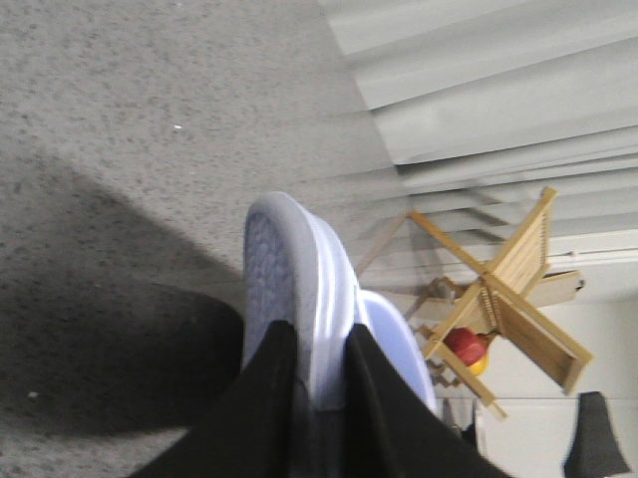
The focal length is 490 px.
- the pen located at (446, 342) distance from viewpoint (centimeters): not visible
